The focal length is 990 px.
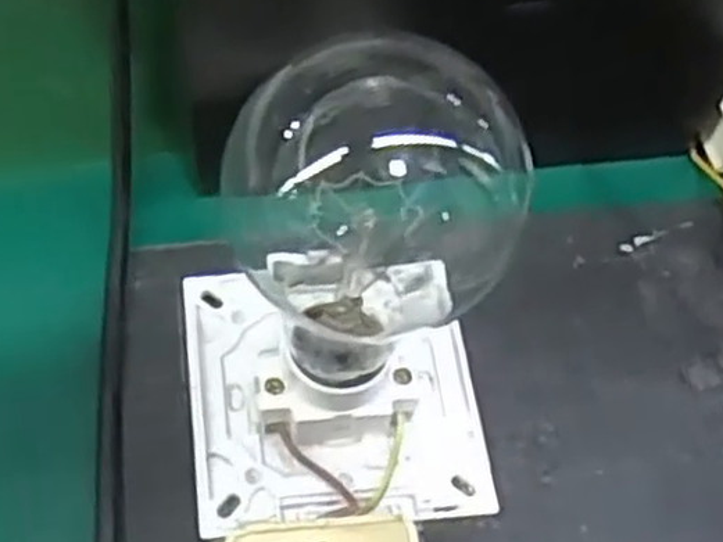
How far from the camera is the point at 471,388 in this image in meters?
0.31

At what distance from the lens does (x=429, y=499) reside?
293mm

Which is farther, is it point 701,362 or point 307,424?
point 701,362

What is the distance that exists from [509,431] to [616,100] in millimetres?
137

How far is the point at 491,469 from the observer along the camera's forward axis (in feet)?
0.99

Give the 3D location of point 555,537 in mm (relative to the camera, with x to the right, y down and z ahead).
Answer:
(56, 78, 296)

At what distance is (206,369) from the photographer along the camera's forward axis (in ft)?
1.01

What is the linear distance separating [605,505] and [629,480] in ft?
0.04

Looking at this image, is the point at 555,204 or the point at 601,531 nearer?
the point at 601,531

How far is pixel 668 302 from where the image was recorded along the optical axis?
34.3cm

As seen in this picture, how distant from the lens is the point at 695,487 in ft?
1.02

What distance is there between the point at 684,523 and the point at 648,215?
0.11 metres

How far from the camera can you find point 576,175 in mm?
363

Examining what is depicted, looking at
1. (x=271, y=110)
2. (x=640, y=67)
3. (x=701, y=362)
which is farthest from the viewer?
(x=640, y=67)

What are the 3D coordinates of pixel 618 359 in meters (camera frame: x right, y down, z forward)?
(0.082, 0.029, 0.331)

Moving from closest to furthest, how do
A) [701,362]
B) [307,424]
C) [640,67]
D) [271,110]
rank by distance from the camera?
[271,110], [307,424], [701,362], [640,67]

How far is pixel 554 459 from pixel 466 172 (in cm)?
12.9

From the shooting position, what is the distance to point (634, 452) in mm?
314

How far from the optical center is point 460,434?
0.31m

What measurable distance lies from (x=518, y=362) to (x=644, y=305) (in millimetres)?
51

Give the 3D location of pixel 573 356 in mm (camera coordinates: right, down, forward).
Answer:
(68, 28, 330)

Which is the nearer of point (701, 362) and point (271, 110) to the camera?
point (271, 110)

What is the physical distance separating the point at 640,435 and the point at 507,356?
47 mm
